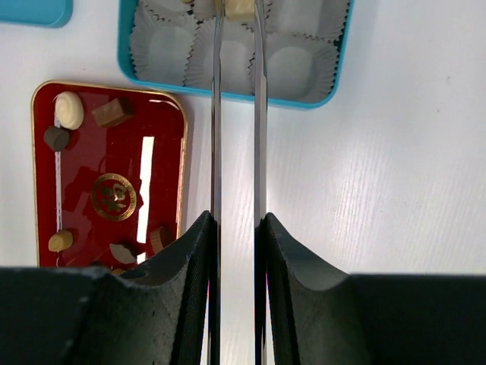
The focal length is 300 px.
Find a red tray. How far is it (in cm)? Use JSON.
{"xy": [102, 163], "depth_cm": 32.5}
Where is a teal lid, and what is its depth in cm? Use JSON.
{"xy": [42, 13], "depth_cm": 30.0}
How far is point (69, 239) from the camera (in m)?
0.343
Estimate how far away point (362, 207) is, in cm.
30.3
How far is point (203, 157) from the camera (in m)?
0.312
